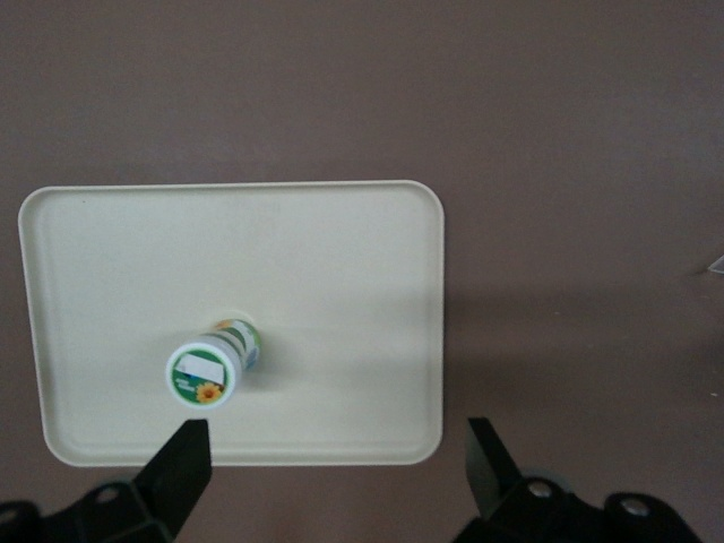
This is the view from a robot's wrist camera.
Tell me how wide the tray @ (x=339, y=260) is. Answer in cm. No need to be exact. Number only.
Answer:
27
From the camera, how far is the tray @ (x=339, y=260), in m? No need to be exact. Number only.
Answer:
0.40
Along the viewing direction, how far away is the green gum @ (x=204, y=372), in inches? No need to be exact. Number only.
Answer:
13
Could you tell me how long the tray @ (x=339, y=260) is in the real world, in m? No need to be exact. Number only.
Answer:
0.39
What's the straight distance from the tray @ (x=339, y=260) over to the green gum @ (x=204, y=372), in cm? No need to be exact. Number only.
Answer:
15
